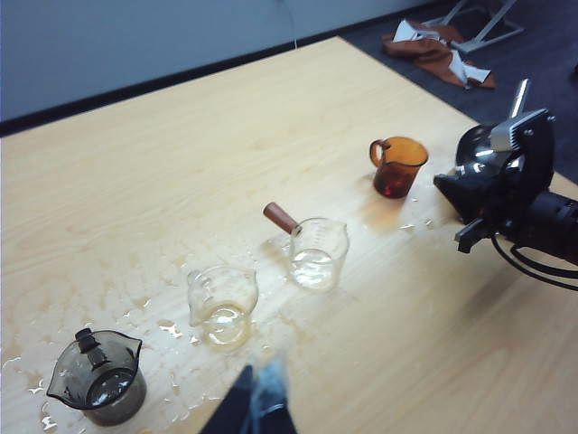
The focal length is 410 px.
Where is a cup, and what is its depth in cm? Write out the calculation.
Pixel: (402, 155)
Endpoints: (398, 136), (398, 197)
Apparent size = 197 - 136 = 61 px
Real size ≈ 7.9 cm
Distance = focal length · real size / apparent size = 410 · 7.9 / 61 = 53.1 cm
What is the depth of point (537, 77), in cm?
242.9
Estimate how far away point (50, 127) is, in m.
0.56
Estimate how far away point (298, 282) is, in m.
0.44
